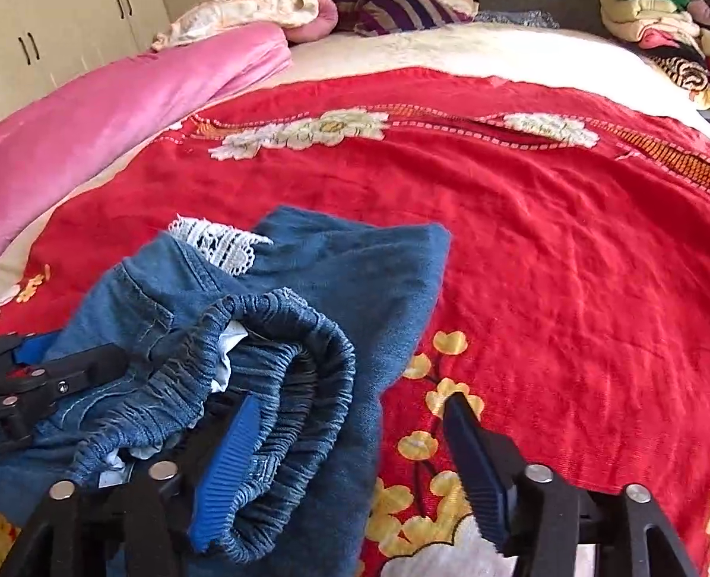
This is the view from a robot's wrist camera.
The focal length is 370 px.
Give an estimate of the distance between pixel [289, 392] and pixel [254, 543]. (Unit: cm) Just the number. 5.5
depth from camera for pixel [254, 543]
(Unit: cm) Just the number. 9.3
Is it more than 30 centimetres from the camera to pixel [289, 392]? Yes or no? No.
